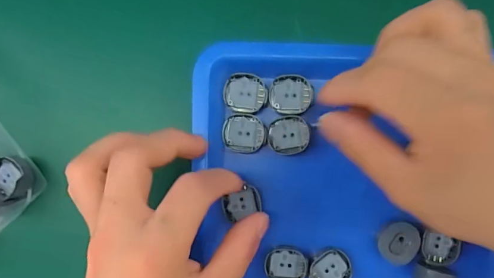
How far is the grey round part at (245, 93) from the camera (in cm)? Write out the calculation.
Opposite edges: (223, 93), (267, 93)
True size ≈ 2.9 cm
Size in the image = 267 − 223 = 44 px
Focal length ≈ 380 px
Distance = focal length × true size / size in the image = 380 × 2.9 / 44 = 25.0 cm
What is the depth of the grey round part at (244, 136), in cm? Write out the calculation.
Opposite edges: (222, 133), (266, 133)
True size ≈ 2.9 cm
Size in the image = 266 − 222 = 44 px
Distance = focal length × true size / size in the image = 380 × 2.9 / 44 = 25.0 cm
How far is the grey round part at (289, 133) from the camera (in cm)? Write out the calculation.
Opposite edges: (267, 135), (310, 135)
True size ≈ 2.9 cm
Size in the image = 310 − 267 = 43 px
Distance = focal length × true size / size in the image = 380 × 2.9 / 43 = 25.6 cm
